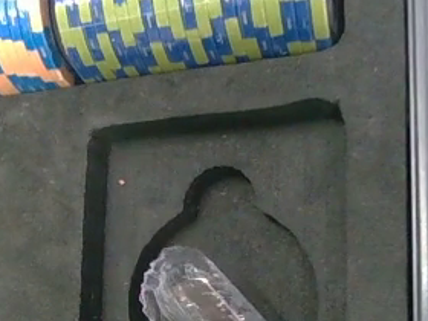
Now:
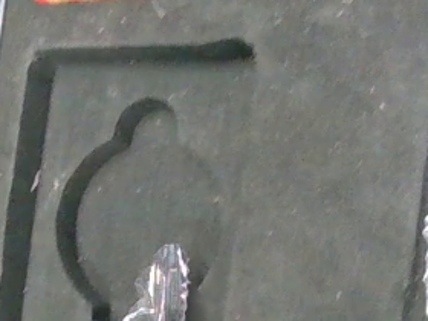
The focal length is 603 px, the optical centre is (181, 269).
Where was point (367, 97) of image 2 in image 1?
[42, 176]
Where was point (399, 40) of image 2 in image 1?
[60, 130]
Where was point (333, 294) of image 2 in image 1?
out of view
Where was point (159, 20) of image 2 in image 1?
out of view
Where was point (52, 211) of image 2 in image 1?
out of view
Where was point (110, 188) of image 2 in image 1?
out of view
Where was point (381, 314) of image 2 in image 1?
out of view
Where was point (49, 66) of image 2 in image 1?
out of view
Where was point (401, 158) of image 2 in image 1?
[68, 220]
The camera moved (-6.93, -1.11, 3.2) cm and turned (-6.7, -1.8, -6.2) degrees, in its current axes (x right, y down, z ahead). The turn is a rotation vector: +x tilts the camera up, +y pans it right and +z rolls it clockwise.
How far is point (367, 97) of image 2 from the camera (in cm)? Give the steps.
Match in image 1: (42, 176)
Lens distortion: small
Corrected for the turn = (42, 176) rotated by (6.7, 1.8, 6.2) degrees = (73, 89)
Shift in x = 73 − 367 = -294 px
Pixels from centre = 73 − 181 = -108 px
Depth = (focal length × move right − pixels from centre × move ahead) / shift = (603 × (-6.93) − (-108) × 3.2) / (-294) = (-4178.79 − (-345.6)) / (-294) = -3833.19 / (-294) = 13.0 cm
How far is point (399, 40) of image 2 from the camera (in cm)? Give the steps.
Match in image 1: (60, 130)
Lens distortion: small
Corrected for the turn = (60, 130) rotated by (6.7, 1.8, 6.2) degrees = (96, 43)
Shift in x = 96 − 399 = -303 px
Pixels from centre = 96 − 181 = -85 px
Depth = (focal length × move right − pixels from centre × move ahead) / shift = (603 × (-6.93) − (-85) × 3.2) / (-303) = (-4178.79 − (-272)) / (-303) = -3906.79 / (-303) = 12.9 cm
